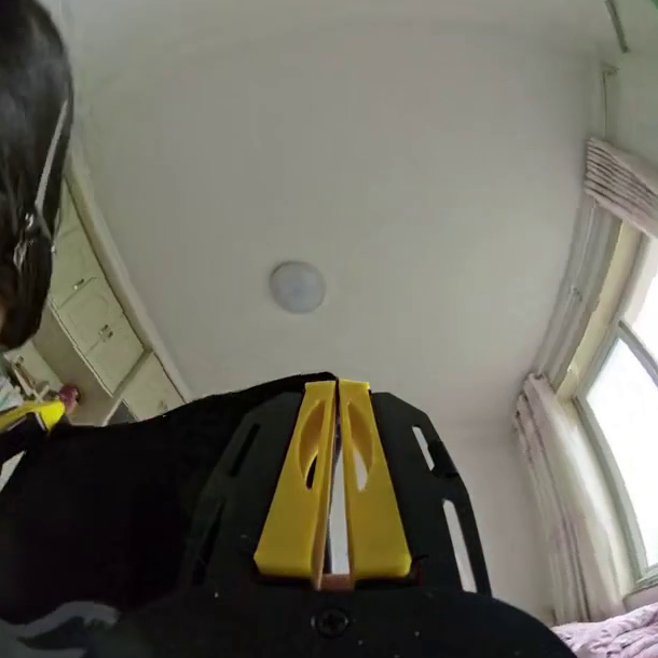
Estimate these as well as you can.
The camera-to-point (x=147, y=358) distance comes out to 2.8 m.
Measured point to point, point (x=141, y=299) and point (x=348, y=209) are 2.1 m apart.
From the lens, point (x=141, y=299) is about 2.8 m away.
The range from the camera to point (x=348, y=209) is 2.3 m.
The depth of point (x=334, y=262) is 2.5 m.
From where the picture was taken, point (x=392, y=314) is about 2.7 m away.
